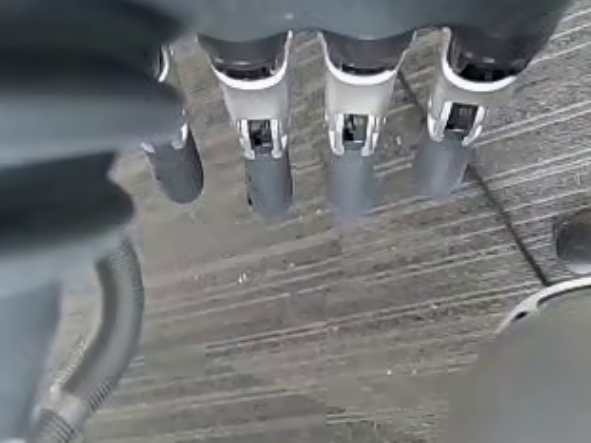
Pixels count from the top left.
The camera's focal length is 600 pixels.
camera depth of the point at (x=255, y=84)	14.7 cm
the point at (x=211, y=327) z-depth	78.9 cm
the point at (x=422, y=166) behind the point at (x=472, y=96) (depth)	5.2 cm
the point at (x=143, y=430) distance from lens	85.8 cm
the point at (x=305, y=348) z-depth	73.6 cm
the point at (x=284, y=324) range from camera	74.6 cm
